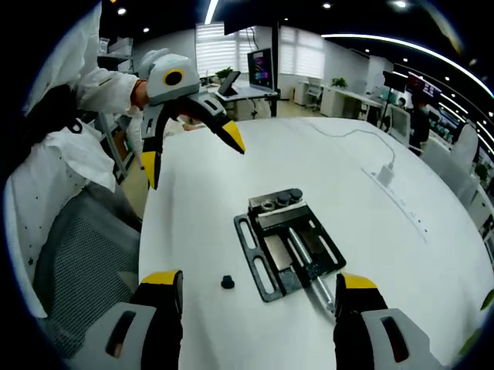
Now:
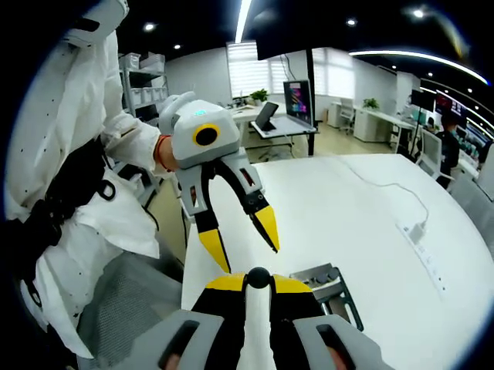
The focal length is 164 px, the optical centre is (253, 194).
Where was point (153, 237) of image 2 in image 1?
[110, 169]
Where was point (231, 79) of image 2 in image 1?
[197, 60]
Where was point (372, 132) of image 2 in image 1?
[339, 110]
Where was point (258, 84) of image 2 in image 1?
[225, 64]
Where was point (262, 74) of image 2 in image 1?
[229, 54]
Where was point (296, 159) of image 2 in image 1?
[257, 120]
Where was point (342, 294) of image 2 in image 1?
[311, 223]
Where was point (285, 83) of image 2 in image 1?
[249, 54]
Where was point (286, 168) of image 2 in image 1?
[247, 125]
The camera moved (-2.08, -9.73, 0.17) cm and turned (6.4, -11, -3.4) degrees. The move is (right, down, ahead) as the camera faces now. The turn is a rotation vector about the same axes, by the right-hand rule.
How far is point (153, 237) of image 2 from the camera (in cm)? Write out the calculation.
Match in image 1: (110, 169)
Lens distortion: too large to triangulate
Estimated depth ≈ 22.8 cm
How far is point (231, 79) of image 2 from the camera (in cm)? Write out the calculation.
Match in image 1: (197, 60)
Lens distortion: too large to triangulate
Estimated depth ≈ 342.5 cm
